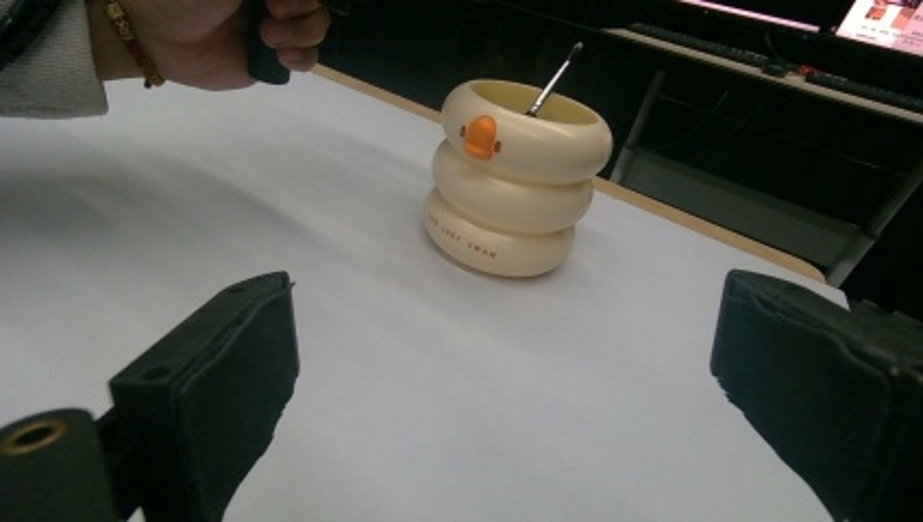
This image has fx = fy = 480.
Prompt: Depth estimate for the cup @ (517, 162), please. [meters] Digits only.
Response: 0.249

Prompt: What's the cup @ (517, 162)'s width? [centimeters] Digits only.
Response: 9.6

